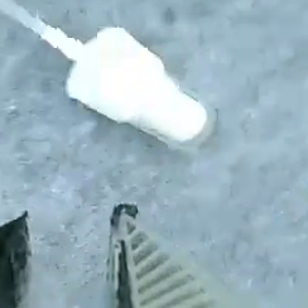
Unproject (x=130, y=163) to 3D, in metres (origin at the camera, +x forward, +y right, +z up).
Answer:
(0.188, -0.008, -0.003)

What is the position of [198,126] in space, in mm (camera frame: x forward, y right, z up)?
(189, 14, 9)

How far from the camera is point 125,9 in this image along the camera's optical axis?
16.2 centimetres

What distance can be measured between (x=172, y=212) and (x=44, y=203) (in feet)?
0.15

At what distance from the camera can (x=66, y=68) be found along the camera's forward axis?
165 mm

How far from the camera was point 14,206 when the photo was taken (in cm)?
18.4

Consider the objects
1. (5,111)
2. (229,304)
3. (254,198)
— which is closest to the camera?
(229,304)

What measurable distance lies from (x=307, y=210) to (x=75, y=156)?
0.09 meters

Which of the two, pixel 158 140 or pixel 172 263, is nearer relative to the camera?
pixel 172 263

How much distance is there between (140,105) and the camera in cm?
17.5

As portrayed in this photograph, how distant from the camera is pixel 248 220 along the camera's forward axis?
21.6 cm

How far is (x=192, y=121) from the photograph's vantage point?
0.19 metres

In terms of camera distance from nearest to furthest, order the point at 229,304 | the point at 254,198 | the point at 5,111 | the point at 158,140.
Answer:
the point at 229,304, the point at 5,111, the point at 158,140, the point at 254,198

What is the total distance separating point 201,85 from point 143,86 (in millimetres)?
20

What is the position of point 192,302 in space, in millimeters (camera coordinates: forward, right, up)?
(102, 6, -26)

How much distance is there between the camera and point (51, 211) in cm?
18.9

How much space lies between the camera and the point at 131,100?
0.566 feet

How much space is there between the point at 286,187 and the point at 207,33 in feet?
0.23

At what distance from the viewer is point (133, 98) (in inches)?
6.78

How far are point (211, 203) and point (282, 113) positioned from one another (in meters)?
0.04

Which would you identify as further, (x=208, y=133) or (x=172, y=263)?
(x=208, y=133)

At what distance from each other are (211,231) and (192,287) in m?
0.11
